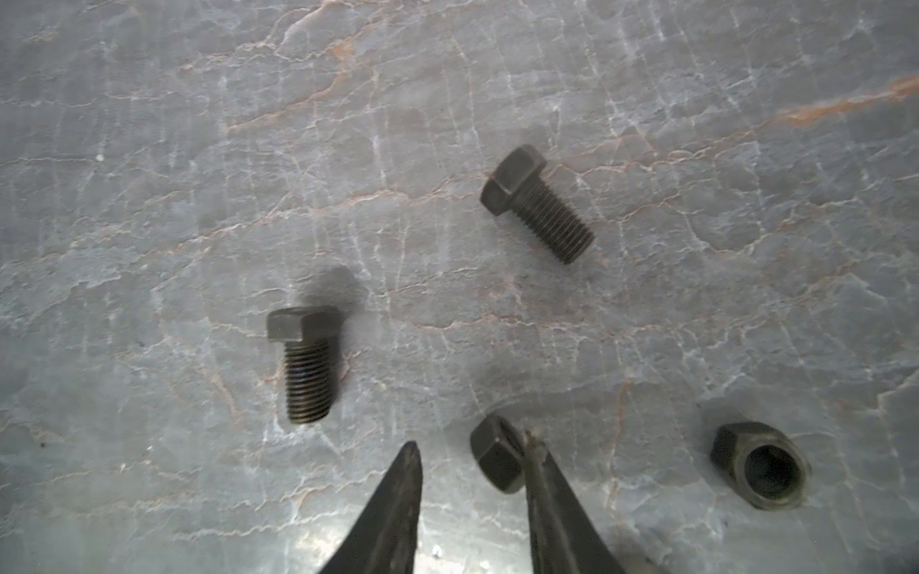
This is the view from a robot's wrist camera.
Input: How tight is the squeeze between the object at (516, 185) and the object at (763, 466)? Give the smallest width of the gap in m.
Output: 0.070 metres.
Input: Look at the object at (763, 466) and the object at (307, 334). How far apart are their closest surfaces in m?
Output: 0.133 metres.
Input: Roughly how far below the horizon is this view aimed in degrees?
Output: 78°.
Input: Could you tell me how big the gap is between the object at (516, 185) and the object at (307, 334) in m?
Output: 0.067 metres.
